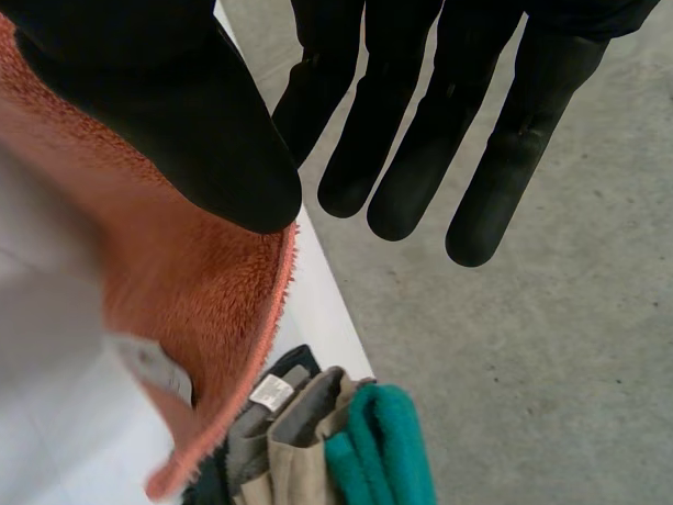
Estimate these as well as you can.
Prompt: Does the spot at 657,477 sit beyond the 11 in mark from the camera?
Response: Yes.

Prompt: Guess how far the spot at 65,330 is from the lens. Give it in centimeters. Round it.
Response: Around 34 cm.

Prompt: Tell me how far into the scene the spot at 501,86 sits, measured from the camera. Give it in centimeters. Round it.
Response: Around 64 cm.

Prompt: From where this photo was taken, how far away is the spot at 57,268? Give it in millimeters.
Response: Around 354 mm.

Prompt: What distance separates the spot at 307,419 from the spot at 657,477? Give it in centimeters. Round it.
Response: Around 62 cm.

